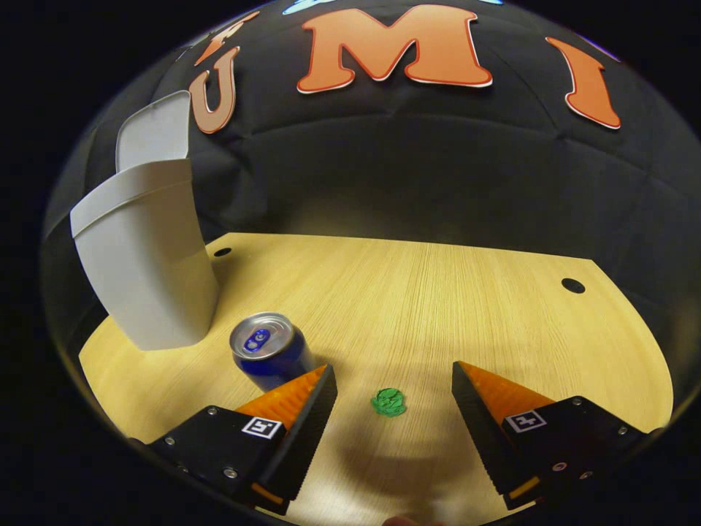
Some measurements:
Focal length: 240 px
From where the picture was taken, the point at (326,95) is about 32.5 centimeters away.
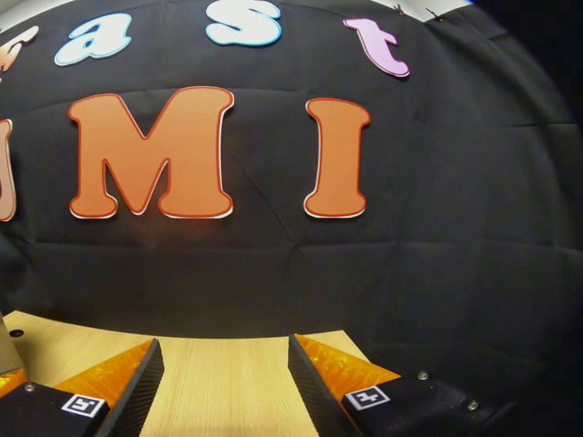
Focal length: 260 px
From where the picture was taken, the point at (274,311) is about 57.5 centimeters away.
